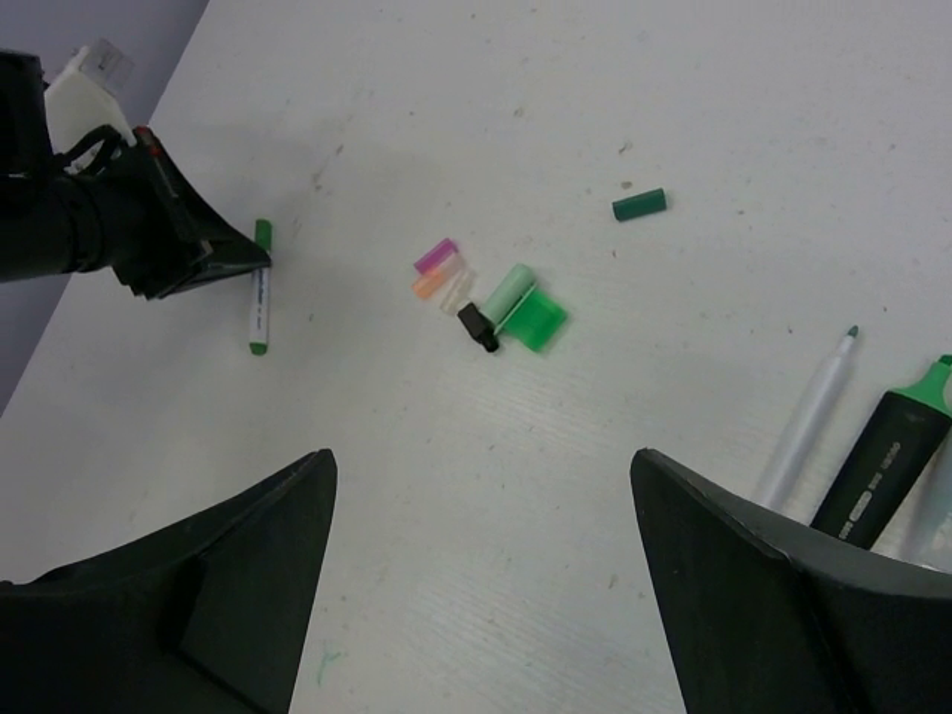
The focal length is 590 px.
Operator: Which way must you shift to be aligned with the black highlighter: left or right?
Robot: Right.
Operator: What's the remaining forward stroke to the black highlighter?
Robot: 5.8 cm in the pointing direction.
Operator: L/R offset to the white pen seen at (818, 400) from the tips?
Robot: That's 16.2 cm right.
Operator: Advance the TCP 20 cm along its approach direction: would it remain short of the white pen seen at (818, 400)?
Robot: Nope.
